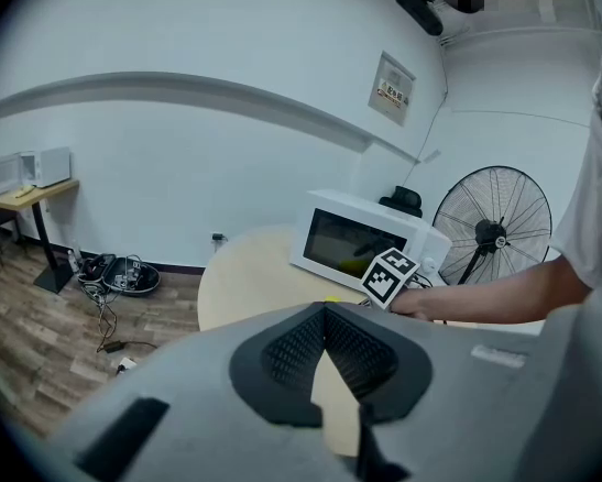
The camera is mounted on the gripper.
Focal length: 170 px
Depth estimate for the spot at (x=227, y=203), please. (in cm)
118.8cm

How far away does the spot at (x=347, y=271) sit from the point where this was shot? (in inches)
19.5in

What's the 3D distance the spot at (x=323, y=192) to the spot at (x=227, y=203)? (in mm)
921mm

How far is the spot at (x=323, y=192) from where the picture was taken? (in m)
0.528m

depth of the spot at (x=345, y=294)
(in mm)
490mm

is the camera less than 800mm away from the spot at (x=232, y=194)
no

